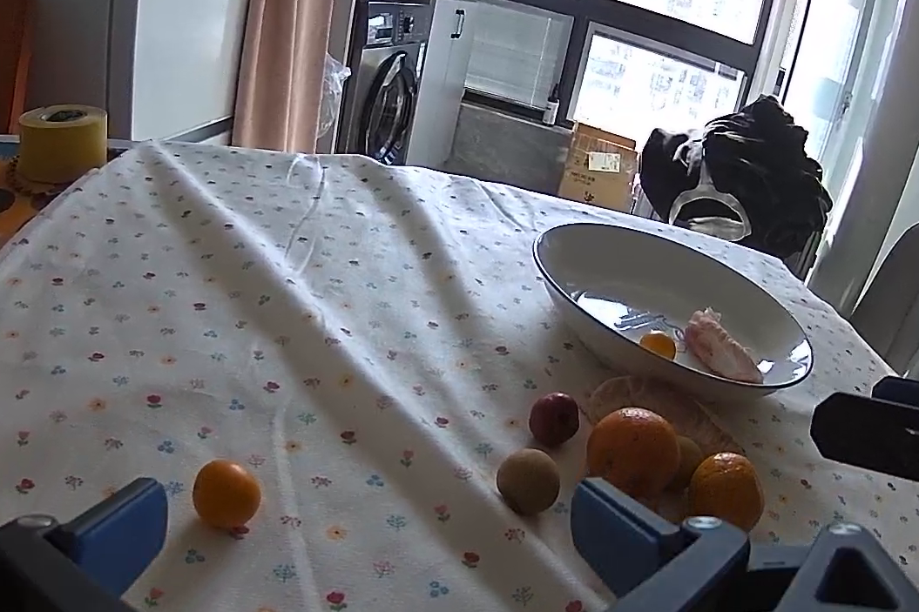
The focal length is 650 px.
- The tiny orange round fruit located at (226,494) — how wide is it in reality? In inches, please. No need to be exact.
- 1 inch
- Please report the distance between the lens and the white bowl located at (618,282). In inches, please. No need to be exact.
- 18 inches
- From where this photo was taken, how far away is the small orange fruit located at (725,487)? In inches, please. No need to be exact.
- 10 inches
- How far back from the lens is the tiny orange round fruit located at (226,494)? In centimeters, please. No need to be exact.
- 23 centimeters
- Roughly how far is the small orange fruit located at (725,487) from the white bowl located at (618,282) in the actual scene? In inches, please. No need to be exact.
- 9 inches
